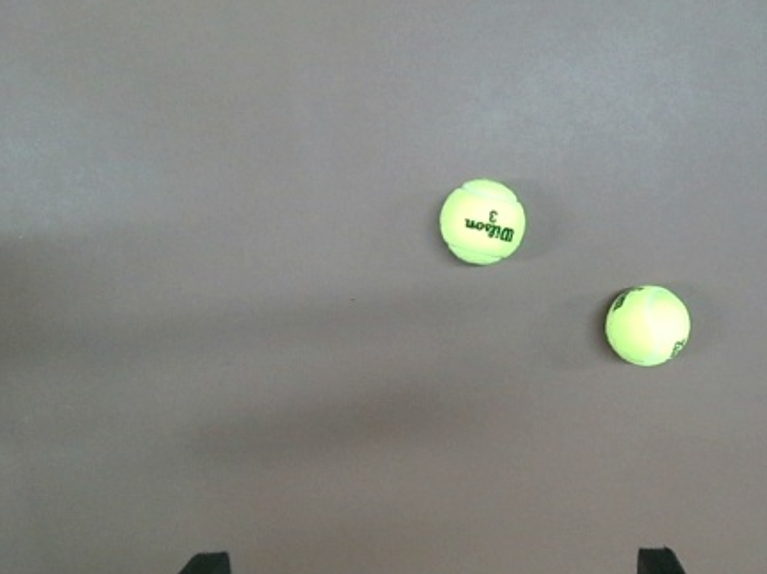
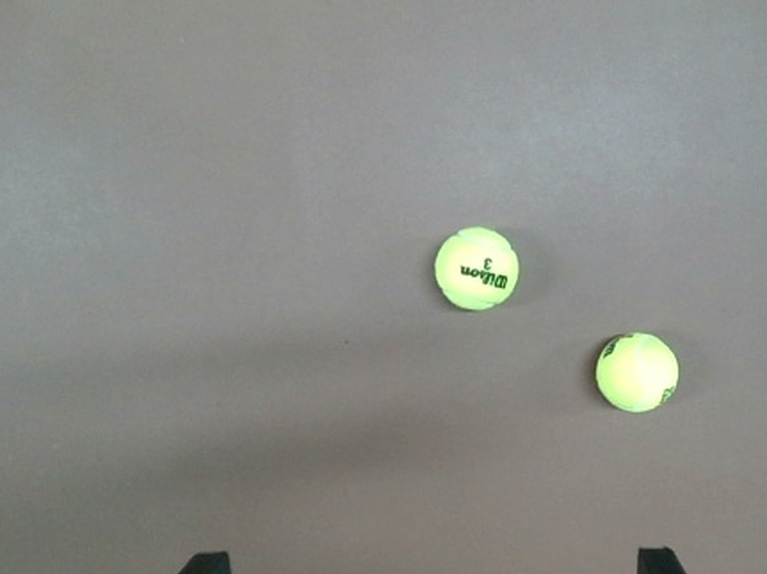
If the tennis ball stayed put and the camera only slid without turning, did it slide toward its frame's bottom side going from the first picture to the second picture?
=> no
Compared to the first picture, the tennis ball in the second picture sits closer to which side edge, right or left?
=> right
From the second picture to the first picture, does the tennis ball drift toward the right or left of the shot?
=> left
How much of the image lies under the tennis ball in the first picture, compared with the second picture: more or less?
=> more
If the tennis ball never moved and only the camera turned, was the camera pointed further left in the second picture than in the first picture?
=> yes
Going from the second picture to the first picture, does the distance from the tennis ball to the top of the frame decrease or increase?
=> decrease
